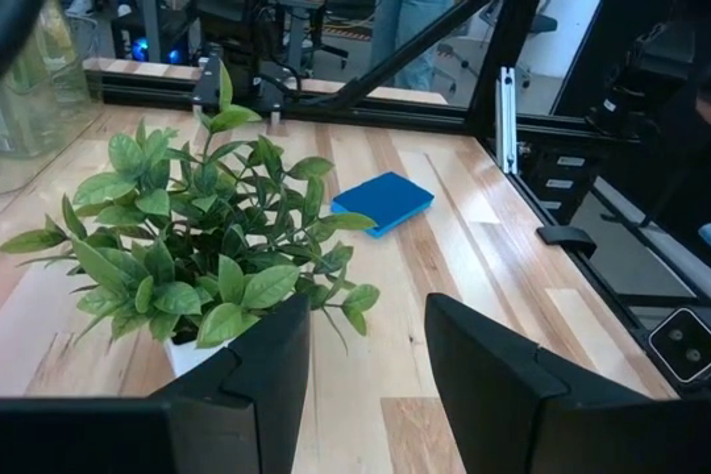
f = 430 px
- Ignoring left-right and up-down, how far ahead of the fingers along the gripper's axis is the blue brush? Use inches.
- 13.7 inches
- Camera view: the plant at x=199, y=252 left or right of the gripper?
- Left
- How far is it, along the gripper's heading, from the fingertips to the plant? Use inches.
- 3.7 inches
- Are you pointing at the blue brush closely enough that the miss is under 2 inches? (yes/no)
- No
